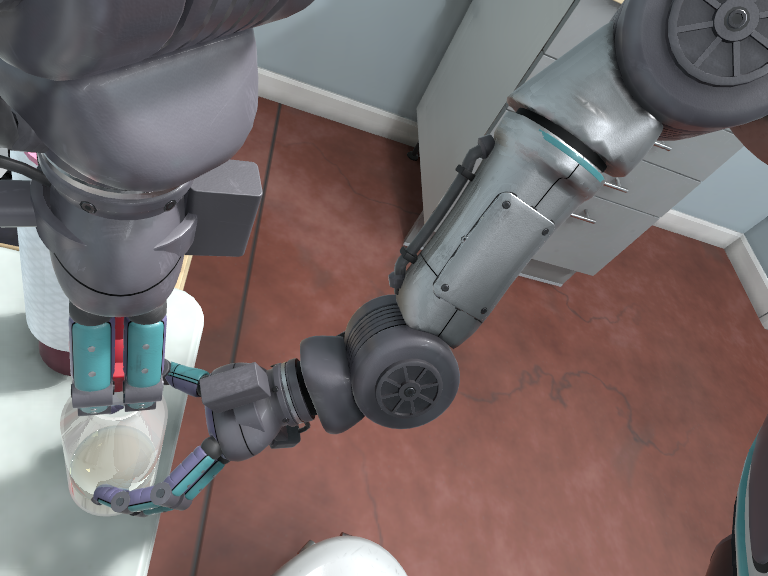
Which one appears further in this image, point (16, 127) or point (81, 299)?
point (81, 299)

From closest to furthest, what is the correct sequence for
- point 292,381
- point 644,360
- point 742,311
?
point 292,381, point 644,360, point 742,311

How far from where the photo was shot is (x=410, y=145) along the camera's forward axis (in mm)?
2008

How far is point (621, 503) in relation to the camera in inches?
57.15

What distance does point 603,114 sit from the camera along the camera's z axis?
24.8 cm

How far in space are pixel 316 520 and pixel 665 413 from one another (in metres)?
1.199

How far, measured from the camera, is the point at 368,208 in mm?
1730

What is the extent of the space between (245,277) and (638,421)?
124.9 centimetres

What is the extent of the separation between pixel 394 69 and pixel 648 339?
50.44 inches

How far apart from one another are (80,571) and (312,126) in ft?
5.572

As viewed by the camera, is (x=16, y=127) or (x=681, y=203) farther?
(x=681, y=203)

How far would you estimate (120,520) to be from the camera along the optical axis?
13.59 inches

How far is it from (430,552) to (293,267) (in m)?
0.788

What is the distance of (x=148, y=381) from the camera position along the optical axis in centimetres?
17.9

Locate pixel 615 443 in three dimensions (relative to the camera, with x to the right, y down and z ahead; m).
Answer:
(0.674, 0.453, 1.564)

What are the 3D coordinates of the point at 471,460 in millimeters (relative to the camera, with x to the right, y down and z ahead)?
(220, 434, 1351)

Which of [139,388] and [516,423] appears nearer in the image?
[139,388]

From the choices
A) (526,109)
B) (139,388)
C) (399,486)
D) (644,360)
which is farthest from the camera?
(644,360)

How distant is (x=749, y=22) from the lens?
0.717 feet

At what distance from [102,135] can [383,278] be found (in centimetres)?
148.2

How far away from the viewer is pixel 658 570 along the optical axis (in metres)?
1.377

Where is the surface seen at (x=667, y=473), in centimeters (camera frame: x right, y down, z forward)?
(83.1, 54.4, 157.5)

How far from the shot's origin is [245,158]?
64.83 inches
